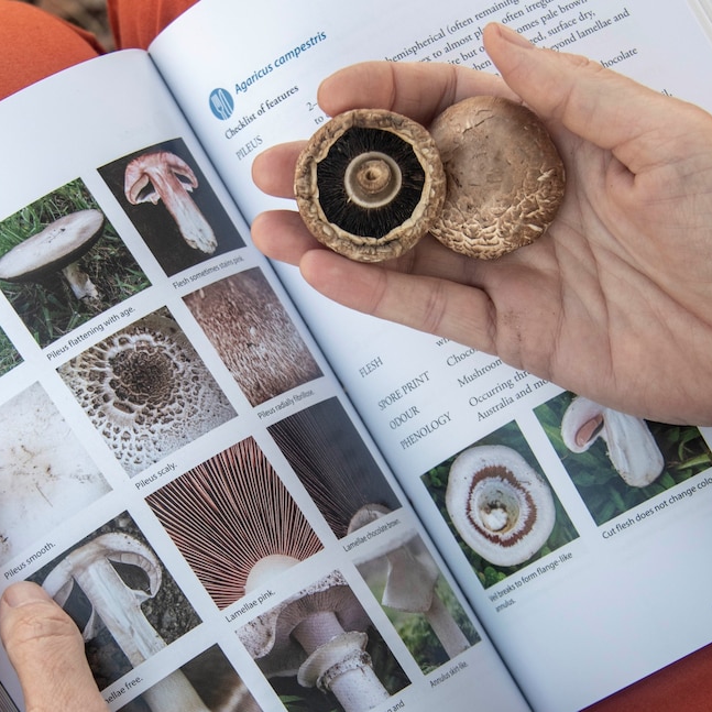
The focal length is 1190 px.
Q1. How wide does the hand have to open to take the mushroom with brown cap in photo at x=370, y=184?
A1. It's about 1.7 inches across.

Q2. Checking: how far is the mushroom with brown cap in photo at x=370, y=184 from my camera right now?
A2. The camera is 13.6 inches from the mushroom with brown cap in photo at x=370, y=184.

